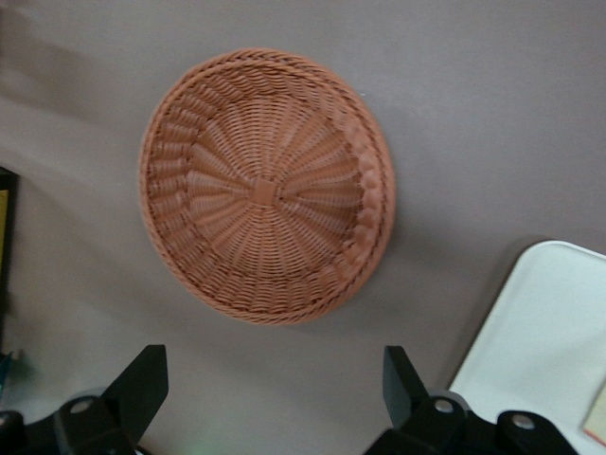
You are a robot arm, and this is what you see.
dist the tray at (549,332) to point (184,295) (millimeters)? 449 millimeters or so.
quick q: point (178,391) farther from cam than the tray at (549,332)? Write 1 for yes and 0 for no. 1
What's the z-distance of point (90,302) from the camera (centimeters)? Looks like 56.3 centimeters.
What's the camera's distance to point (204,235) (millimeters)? Estimated at 466 millimeters.
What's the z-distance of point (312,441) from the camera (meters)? Estimated at 0.508 meters.
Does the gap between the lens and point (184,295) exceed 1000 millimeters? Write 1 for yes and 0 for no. 0
